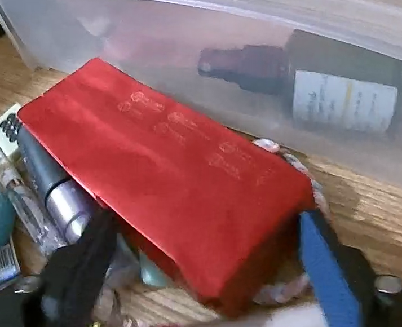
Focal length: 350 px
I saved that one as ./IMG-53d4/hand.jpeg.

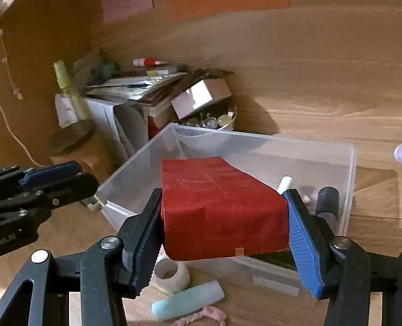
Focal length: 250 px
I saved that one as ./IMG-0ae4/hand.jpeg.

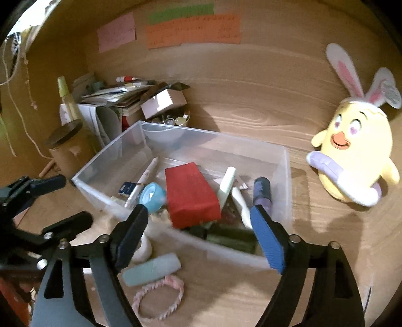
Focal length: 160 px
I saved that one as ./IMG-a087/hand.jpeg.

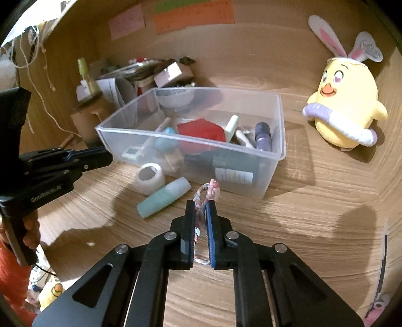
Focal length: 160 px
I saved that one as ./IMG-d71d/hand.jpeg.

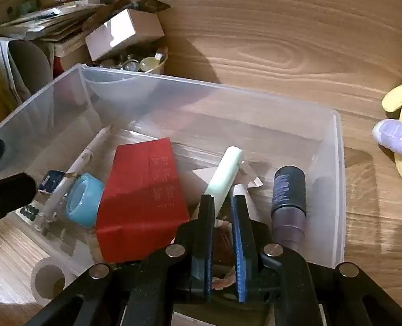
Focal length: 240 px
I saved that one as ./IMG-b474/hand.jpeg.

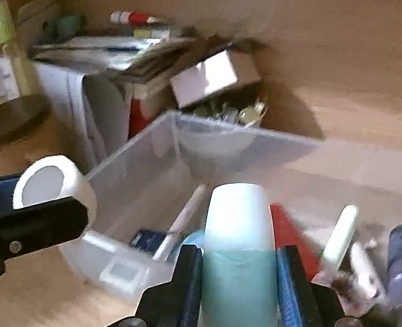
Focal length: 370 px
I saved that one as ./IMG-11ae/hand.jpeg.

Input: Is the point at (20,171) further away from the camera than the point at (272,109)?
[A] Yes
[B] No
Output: B
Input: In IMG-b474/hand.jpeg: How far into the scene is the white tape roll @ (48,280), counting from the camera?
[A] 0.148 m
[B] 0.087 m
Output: A
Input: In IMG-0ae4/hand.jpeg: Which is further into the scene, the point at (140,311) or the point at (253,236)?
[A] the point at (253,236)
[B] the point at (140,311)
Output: B
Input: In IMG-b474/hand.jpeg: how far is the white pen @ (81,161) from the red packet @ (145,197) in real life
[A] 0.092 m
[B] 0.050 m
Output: A
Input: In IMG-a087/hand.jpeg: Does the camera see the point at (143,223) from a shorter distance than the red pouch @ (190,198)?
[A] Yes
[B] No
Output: A
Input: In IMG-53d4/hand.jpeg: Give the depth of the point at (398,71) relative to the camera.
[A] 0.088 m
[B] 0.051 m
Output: A
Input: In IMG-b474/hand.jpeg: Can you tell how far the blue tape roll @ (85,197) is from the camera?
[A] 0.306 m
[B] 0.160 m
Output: B
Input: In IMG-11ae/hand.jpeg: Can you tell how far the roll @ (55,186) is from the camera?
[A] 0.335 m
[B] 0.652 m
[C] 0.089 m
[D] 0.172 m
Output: D
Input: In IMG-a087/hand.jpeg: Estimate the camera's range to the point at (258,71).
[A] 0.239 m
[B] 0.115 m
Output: A
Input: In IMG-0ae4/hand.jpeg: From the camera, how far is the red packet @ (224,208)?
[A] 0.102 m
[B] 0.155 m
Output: A
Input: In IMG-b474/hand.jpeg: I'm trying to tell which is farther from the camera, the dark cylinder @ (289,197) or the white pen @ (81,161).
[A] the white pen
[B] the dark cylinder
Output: A
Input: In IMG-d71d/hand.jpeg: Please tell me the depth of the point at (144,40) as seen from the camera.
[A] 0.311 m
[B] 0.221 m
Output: A
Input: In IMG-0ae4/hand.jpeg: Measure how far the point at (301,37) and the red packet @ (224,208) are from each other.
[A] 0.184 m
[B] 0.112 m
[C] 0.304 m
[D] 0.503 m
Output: C
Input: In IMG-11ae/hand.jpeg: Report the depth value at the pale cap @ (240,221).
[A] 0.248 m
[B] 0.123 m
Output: B
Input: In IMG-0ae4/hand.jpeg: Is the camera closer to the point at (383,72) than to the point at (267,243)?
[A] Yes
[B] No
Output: B
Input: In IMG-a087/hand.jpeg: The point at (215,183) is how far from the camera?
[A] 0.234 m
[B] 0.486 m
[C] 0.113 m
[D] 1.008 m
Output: A
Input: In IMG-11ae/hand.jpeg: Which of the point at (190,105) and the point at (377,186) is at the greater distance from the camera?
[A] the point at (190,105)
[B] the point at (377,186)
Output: A
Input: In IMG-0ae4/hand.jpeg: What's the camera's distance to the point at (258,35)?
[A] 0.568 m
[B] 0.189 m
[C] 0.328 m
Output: C
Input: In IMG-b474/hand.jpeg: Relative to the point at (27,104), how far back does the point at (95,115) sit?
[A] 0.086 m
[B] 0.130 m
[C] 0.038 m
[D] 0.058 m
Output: A
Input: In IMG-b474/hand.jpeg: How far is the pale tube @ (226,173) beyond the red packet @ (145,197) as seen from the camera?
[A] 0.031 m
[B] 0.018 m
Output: A
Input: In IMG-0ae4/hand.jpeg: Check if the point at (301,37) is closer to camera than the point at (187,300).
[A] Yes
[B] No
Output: B
